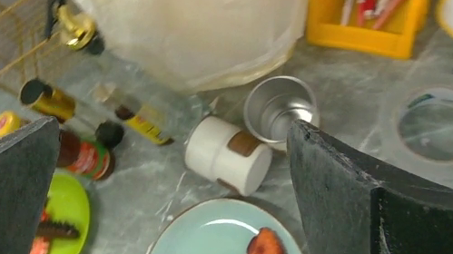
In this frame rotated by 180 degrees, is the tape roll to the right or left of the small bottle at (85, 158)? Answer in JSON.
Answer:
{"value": "left"}
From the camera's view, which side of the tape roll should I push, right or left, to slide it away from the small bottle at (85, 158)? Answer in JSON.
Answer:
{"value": "left"}
